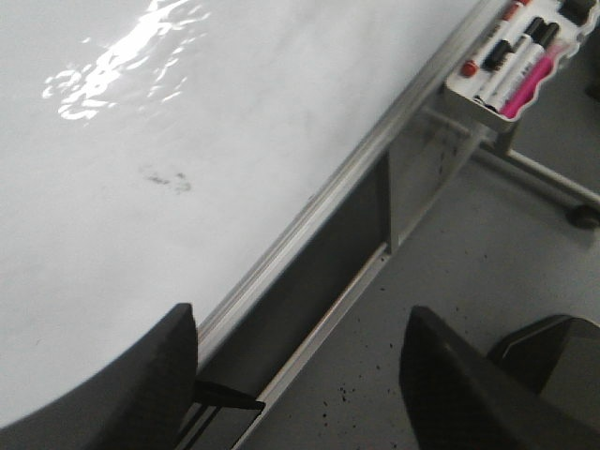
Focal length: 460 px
camera depth of the spot at 456,83 (inches) = 20
nearest to cam (the spot at 292,251|the spot at 482,423) = spot at 482,423
farther one between the spot at 417,253 and the spot at 365,40 = spot at 417,253
the spot at 26,437/the spot at 153,232 farther from lens = spot at 153,232
dist the spot at 482,423 to the spot at 365,40 (inches) = 11
